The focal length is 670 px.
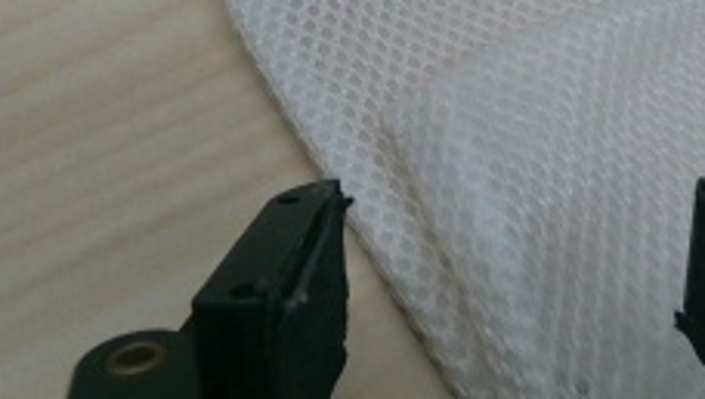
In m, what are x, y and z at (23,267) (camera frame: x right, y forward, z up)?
(-0.062, 0.141, -0.013)

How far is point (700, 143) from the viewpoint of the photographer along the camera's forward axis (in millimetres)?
145

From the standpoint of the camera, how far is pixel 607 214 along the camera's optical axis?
13.7 centimetres

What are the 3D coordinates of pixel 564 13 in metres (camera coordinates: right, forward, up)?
(0.053, 0.161, 0.047)

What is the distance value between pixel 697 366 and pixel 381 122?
3.20 inches

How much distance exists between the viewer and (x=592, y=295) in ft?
0.428

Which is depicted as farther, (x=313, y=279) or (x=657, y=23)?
(x=657, y=23)

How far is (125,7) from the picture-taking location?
0.542 ft

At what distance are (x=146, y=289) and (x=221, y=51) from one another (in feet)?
0.186

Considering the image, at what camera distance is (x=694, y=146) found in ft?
0.474

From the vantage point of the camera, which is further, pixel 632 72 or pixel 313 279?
pixel 632 72

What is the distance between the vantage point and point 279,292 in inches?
2.91

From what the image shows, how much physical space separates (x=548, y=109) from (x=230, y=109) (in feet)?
0.234

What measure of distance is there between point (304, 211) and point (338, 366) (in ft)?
0.071

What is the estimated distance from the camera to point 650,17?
160 millimetres

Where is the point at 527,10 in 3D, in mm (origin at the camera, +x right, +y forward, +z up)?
(44, 162, 47)

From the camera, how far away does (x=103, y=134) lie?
152mm

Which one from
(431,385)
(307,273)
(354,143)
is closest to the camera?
(307,273)

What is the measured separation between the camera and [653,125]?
14.7 centimetres

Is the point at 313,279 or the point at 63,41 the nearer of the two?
the point at 313,279

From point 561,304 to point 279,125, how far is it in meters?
0.072

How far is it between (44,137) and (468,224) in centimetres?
9.0

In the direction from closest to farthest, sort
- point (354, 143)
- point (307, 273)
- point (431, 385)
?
point (307, 273)
point (431, 385)
point (354, 143)
